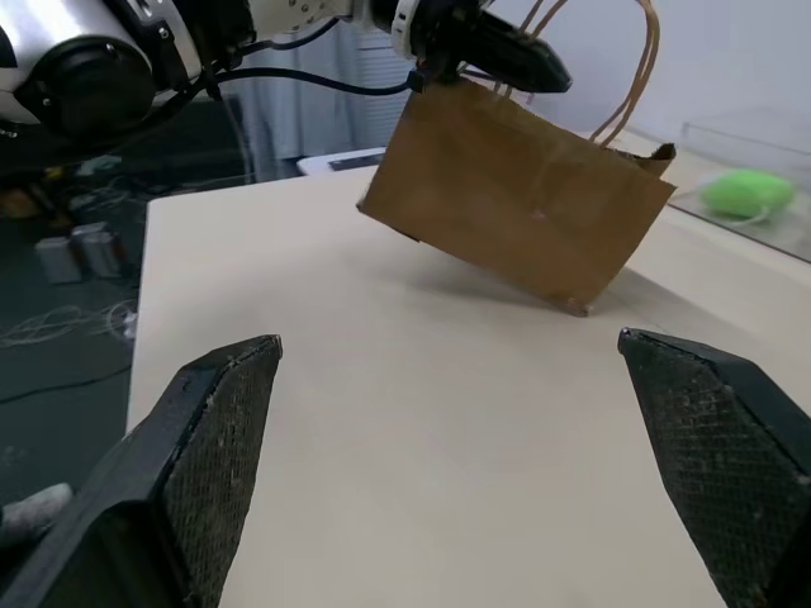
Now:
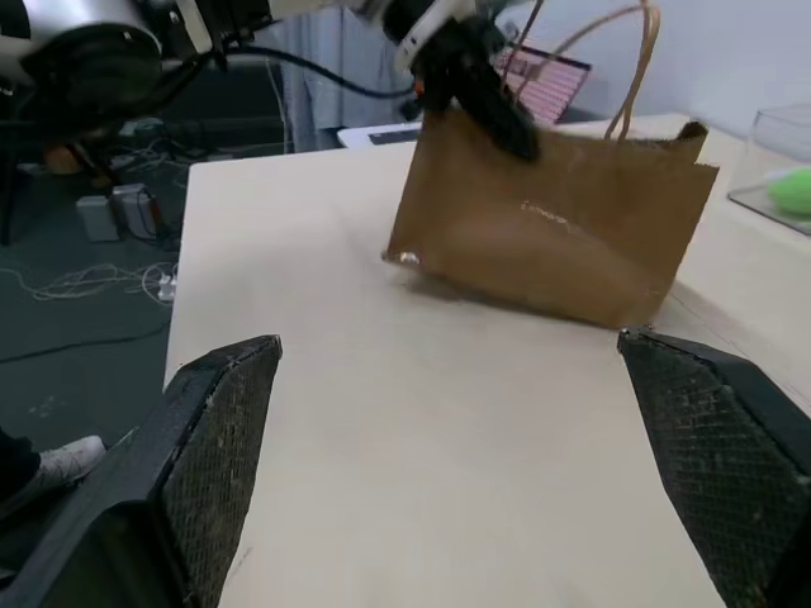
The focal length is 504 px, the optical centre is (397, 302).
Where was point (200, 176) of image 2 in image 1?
[161, 210]
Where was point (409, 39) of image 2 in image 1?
moved
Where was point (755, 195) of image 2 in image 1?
[691, 199]
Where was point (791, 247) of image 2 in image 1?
[727, 245]
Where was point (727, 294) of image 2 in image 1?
[671, 291]
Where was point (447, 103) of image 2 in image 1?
moved
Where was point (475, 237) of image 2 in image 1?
moved
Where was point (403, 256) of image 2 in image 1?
moved
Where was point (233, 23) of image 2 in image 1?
moved
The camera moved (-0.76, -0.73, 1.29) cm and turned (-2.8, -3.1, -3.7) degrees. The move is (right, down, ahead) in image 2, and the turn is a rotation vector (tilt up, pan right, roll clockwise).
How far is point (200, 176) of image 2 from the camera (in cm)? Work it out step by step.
Match in image 1: (161, 210)
Lens distortion: small
Without the rotation = (161, 210) rotated by (2.8, 3.1, 3.7) degrees = (198, 173)
Disparity in y = 173 - 176 = -3 px, too small to triangulate
Depth ≈ 62.7 cm
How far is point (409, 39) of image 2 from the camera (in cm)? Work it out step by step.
Match in image 1: it moved, so can't triangulate
Depth ≈ 31.0 cm
